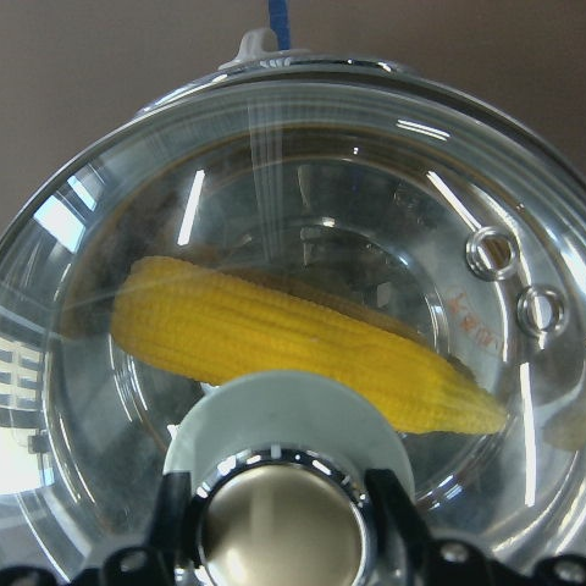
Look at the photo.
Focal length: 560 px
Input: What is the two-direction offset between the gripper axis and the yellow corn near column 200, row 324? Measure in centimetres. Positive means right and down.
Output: [-2.7, -3.8]
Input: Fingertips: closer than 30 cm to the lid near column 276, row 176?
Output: yes
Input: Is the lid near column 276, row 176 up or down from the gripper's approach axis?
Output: up
